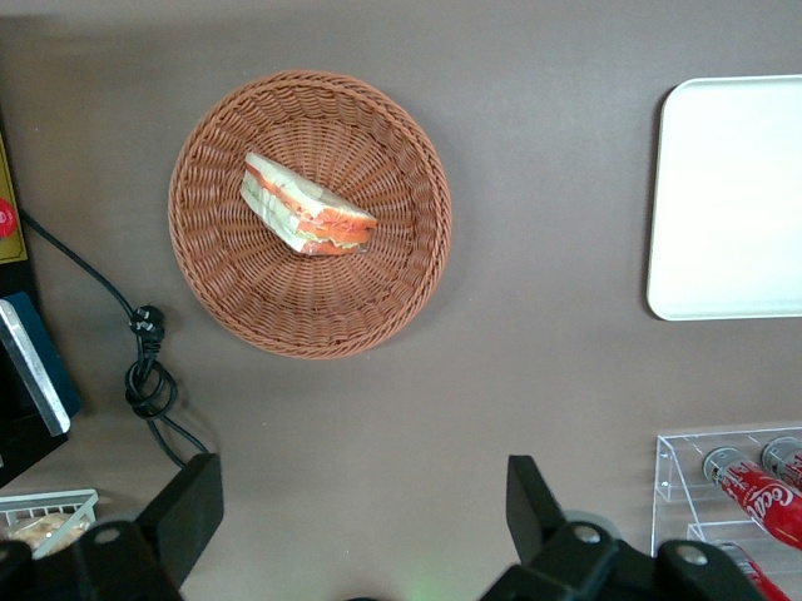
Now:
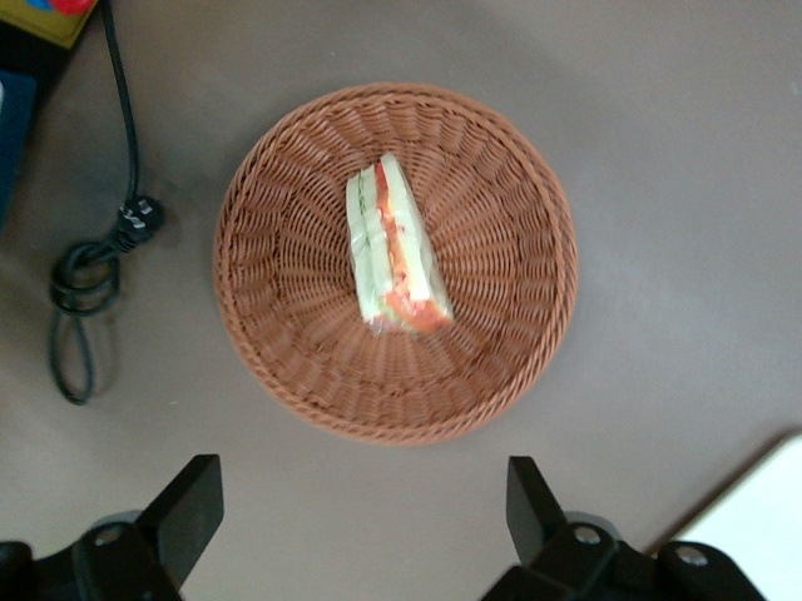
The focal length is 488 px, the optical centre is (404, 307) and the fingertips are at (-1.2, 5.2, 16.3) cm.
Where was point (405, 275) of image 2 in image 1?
[300, 207]
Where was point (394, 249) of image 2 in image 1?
[285, 200]
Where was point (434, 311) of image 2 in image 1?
[338, 215]
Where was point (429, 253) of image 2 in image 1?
[317, 189]
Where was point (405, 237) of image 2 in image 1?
[287, 188]
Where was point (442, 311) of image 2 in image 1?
[349, 213]
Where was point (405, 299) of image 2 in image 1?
[312, 221]
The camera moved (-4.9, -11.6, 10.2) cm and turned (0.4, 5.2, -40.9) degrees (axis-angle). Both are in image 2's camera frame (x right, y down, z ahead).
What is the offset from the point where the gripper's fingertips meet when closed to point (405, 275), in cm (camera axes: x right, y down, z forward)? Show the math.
Same point in image 1: (300, 207)
Lens distortion: small
Without the rotation = (300, 207) rotated by (-0.4, -5.2, 40.9) degrees = (349, 149)
Parallax in y = 149 - 275 = -126 px
Pixels from centre = 149 - 307 = -158 px
Depth = (focal length * move down - pixels from centre * move ahead) / parallax = (488 * (-11.6) - (-158) * 10.2) / (-126) = (-5660.8 - (-1611.6)) / (-126) = -4049.2 / (-126) = 32.1 cm
Right of the camera = (x - centre x) * depth / focal length = (405 - 404) * 32.1 / 488 = 0.1 cm
Down from the camera = (y - centre y) * depth / focal length = (275 - 307) * 32.1 / 488 = -2.1 cm
Offset = (right, down, depth) - fingertips = (0.1, -2.1, 32.1) - (-1.2, 5.2, 16.3) = (1.3, -7.3, 15.8) cm
Between the fingers? no
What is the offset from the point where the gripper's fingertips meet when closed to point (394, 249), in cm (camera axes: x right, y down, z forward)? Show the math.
Same point in image 1: (285, 200)
Lens distortion: small
Without the rotation = (285, 200) rotated by (-0.4, -5.2, 40.9) degrees = (342, 134)
Parallax in y = 134 - 249 = -115 px
Pixels from centre = 134 - 307 = -173 px
Depth = (focal length * move down - pixels from centre * move ahead) / parallax = (488 * (-11.6) - (-173) * 10.2) / (-115) = (-5660.8 - (-1764.6)) / (-115) = -3896.2 / (-115) = 33.9 cm
Right of the camera = (x - centre x) * depth / focal length = (394 - 404) * 33.9 / 488 = -0.7 cm
Down from the camera = (y - centre y) * depth / focal length = (249 - 307) * 33.9 / 488 = -4.0 cm
Offset = (right, down, depth) - fingertips = (-0.7, -4.0, 33.9) - (-1.2, 5.2, 16.3) = (0.5, -9.2, 17.6) cm
Between the fingers? no
